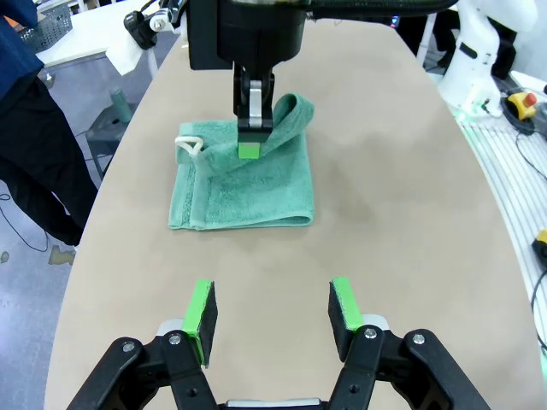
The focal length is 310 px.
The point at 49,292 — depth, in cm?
120.5
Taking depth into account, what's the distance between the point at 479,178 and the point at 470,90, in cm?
42.9
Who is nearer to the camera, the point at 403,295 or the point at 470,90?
point at 403,295
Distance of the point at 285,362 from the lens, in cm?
28.1
